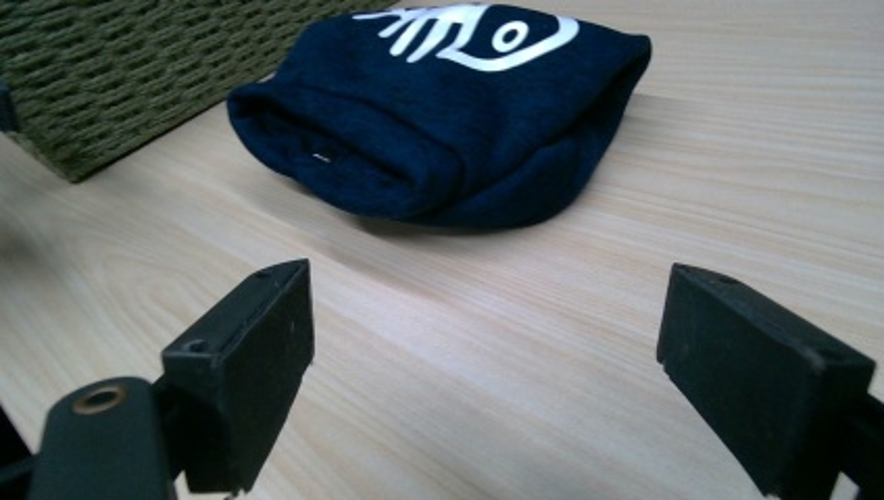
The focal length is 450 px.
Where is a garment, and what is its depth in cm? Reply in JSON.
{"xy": [449, 115], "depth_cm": 21.1}
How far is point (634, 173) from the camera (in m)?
0.22
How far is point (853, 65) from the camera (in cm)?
25.1
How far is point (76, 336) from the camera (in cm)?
21.1
